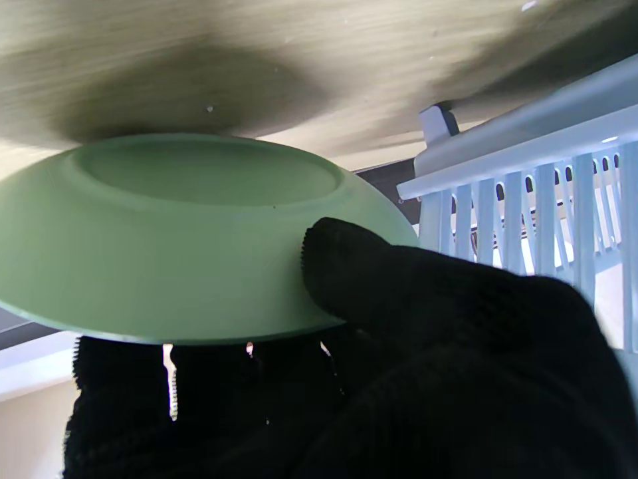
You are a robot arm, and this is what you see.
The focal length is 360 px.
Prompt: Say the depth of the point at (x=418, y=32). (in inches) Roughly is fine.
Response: 6 in.

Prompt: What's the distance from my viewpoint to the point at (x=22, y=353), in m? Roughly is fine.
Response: 0.44 m.

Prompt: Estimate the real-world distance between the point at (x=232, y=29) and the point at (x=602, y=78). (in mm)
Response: 168 mm.

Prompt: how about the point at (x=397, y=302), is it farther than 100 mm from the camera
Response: No.

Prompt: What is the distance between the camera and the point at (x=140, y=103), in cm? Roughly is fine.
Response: 15 cm.

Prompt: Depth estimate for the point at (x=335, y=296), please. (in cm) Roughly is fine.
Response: 8 cm.

